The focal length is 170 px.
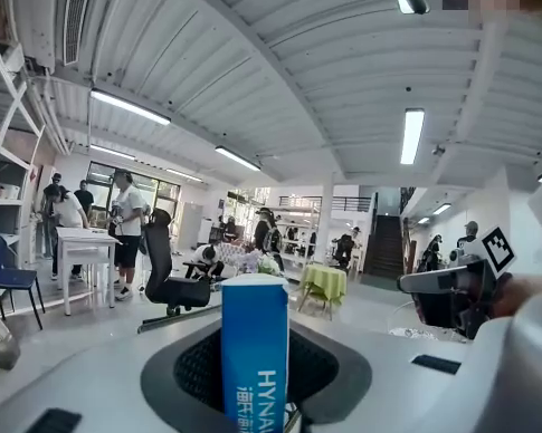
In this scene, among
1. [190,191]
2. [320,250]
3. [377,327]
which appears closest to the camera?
[377,327]

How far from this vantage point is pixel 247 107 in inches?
89.54

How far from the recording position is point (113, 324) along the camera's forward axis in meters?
1.016

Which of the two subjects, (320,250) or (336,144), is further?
(320,250)

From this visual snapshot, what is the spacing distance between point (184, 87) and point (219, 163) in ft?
8.914

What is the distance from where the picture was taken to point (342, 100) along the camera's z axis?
74.13 inches

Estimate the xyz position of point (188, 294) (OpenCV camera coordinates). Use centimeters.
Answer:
(-65.6, 61.9, 116.7)

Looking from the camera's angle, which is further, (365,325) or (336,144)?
(336,144)

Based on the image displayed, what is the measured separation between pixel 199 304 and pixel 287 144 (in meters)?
3.059

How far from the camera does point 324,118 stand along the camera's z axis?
7.497 ft

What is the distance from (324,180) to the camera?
14.154ft

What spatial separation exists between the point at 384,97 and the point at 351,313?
3.104 metres

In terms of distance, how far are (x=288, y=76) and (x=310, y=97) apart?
1.482 ft

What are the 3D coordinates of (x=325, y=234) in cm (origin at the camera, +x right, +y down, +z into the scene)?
(137.1, 45.0, 411.4)

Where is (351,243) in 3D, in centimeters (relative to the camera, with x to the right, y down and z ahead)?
(246.0, 80.8, 487.3)

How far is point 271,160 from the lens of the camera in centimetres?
397.7

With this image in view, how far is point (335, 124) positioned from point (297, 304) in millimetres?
2959

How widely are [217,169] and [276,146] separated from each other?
2.339 m

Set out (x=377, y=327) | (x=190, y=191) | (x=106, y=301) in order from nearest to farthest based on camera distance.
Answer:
(x=106, y=301) → (x=377, y=327) → (x=190, y=191)

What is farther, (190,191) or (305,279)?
(190,191)

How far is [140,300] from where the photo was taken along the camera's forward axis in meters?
1.610

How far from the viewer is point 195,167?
15.075ft

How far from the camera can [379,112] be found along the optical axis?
6.205ft
